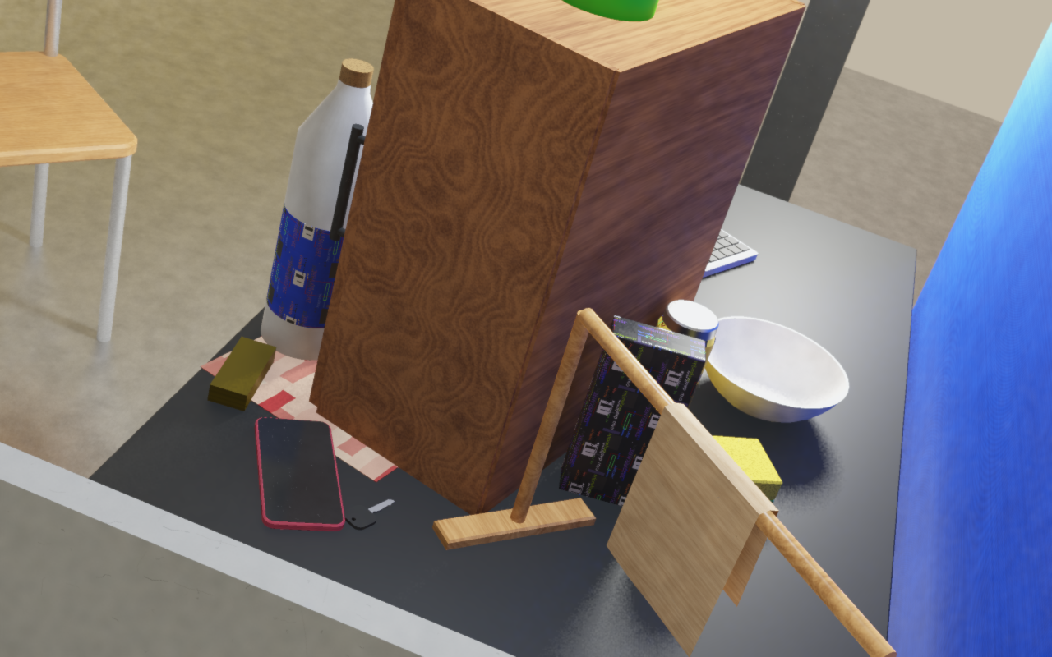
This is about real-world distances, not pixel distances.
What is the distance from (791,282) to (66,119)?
1.468 meters

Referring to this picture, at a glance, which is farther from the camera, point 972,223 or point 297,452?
point 972,223

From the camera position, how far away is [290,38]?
172.67 inches

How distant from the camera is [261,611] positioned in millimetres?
555

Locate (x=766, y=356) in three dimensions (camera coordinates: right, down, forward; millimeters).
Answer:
(287, 34, 1601)

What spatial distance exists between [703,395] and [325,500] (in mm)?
511

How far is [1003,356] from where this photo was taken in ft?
4.550

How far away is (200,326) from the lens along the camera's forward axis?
2.905 m

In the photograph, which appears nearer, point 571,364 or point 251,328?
point 571,364

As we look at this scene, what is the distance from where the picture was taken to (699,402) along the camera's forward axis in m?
1.516

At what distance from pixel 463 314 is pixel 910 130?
14.424 feet

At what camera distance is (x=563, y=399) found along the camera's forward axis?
116.6 centimetres

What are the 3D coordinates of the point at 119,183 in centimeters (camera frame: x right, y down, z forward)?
(-78.0, -27.8, 257.9)

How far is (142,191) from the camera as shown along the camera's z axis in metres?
3.320

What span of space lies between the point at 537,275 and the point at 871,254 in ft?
3.274

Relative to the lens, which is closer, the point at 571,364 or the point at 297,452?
the point at 571,364

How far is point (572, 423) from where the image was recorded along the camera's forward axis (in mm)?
1341
